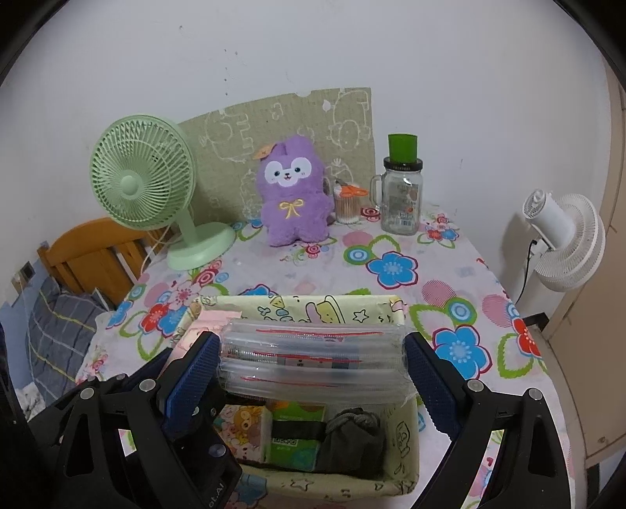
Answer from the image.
From the camera's view, to catch the purple plush toy before it topples sideways into the green fan, put the support on its left or right side?
[A] right
[B] left
B
Would cropping away the right half of this picture keep the green fan in view?
[A] no
[B] yes
B
If pixel size alone were used to judge real size, would that method overestimate or underestimate the green fan relative to the purple plush toy?
[A] overestimate
[B] underestimate
A
If they were matching objects, which would take up fewer pixels in this wrist-camera shot, the purple plush toy or the green fan?
[A] the purple plush toy
[B] the green fan
A
